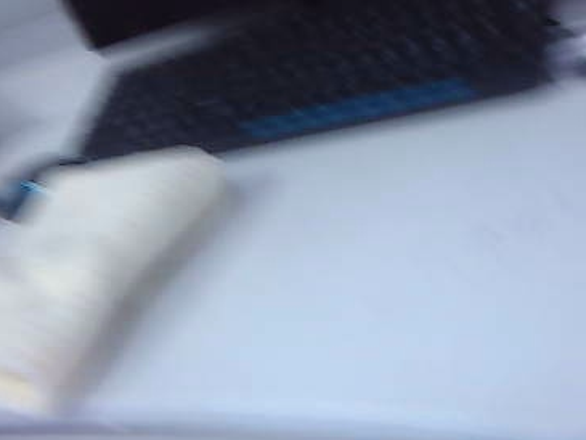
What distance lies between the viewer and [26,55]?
0.881m

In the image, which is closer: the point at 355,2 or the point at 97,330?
the point at 97,330

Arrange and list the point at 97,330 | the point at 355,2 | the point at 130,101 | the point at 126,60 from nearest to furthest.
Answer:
the point at 97,330, the point at 355,2, the point at 130,101, the point at 126,60

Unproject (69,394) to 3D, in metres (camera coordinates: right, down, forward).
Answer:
(-0.112, 0.088, 0.381)

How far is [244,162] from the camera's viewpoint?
21.99 inches

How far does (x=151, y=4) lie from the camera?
661 millimetres

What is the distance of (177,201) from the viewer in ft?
1.518

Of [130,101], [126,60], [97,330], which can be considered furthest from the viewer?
[126,60]

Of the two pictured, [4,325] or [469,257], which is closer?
[469,257]

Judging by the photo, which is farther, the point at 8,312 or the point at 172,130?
the point at 172,130

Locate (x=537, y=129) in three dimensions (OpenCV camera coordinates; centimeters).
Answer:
(14.2, -5.3, 41.7)

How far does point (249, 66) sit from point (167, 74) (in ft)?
0.349

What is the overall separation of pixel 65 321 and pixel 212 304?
7.6 centimetres

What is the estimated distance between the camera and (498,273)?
1.056 ft

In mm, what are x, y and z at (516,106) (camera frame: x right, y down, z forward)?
(140, -71, 450)

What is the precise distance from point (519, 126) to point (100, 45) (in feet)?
1.450

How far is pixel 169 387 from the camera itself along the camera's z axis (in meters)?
0.358

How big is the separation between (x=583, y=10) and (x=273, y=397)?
0.373 m

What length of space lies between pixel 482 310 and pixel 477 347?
0.022m

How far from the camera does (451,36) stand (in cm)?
50.9

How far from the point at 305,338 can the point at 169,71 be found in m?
0.424

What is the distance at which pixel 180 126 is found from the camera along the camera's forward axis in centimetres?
62.6

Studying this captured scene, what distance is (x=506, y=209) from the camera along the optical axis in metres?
0.362
